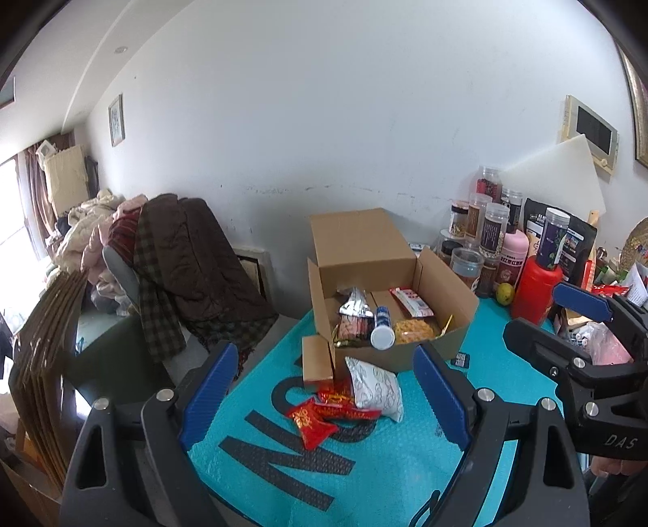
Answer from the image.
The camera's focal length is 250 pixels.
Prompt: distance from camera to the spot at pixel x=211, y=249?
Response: around 85.5 cm

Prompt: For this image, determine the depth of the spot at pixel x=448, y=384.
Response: around 7.5 cm

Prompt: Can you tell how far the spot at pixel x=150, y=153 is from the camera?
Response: around 106.3 cm

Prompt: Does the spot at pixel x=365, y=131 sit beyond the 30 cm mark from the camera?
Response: yep

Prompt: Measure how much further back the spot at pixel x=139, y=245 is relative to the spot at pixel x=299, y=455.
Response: around 32.0 cm

